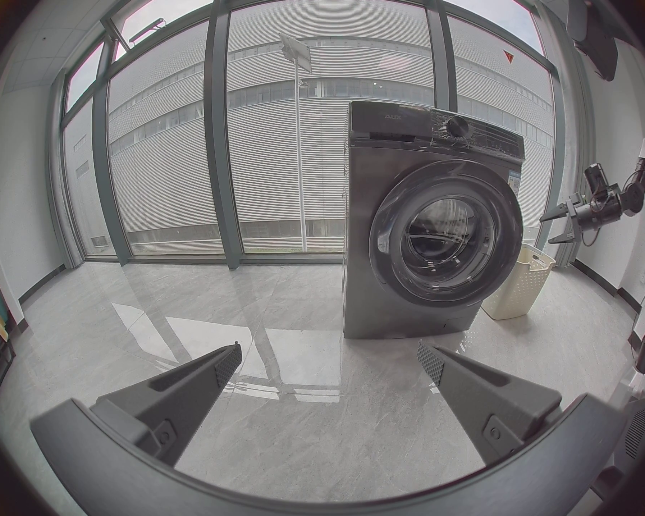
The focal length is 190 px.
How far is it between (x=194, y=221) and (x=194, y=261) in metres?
0.337

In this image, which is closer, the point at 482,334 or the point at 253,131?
the point at 482,334

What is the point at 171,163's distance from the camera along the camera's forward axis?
1.130 meters

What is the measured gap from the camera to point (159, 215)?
4.359 feet

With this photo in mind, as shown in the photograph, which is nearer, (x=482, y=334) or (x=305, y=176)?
(x=482, y=334)

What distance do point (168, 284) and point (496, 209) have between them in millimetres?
1879

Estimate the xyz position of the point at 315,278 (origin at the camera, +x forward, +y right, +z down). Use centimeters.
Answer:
(121.4, -4.5, 13.5)

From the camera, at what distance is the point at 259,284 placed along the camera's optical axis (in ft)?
3.814

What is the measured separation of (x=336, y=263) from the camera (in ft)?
4.528

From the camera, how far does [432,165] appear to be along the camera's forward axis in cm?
42.6

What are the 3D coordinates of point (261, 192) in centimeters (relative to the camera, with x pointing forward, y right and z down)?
(124.3, -42.9, -45.5)

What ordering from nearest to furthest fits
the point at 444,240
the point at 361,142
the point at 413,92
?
the point at 361,142 < the point at 444,240 < the point at 413,92

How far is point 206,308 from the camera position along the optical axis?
3.101 feet

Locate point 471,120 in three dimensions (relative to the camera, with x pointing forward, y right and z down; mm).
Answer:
(354, 417, -379)

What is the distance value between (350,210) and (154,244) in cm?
196.1

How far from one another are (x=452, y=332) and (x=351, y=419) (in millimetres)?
579

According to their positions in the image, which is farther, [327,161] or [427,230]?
[327,161]

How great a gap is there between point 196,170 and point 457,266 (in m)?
1.680

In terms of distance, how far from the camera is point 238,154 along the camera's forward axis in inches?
44.16

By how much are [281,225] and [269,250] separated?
23.1cm

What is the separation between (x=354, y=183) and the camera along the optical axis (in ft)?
1.555

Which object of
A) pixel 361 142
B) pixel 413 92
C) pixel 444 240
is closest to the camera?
pixel 361 142

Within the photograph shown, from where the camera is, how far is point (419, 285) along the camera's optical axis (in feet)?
1.995
